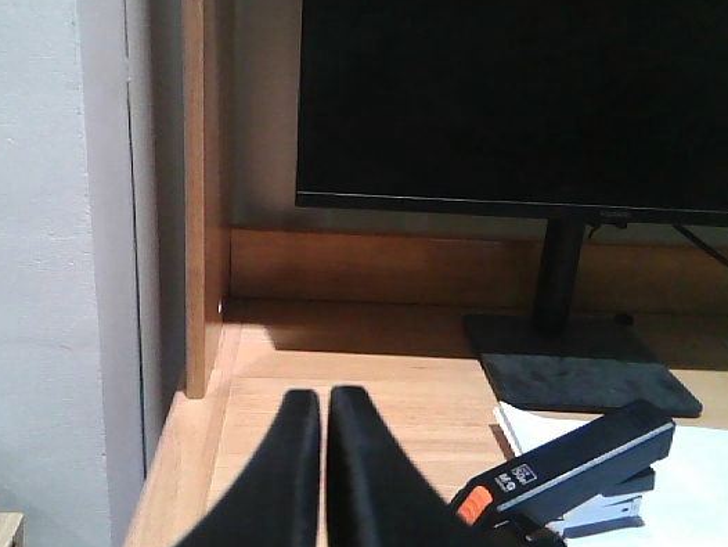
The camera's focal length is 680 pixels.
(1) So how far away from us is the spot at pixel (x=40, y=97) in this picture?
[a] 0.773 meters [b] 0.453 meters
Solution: [b]
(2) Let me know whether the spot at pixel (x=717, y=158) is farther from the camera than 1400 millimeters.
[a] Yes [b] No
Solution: [b]
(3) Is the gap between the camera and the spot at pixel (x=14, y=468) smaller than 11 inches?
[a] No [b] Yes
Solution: [a]
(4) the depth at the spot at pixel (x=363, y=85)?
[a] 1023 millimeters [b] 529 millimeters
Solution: [b]
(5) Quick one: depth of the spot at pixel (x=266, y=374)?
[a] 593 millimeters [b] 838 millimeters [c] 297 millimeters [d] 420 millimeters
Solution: [a]
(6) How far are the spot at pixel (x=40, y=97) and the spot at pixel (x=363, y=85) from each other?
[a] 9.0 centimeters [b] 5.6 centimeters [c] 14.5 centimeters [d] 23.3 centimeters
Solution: [d]
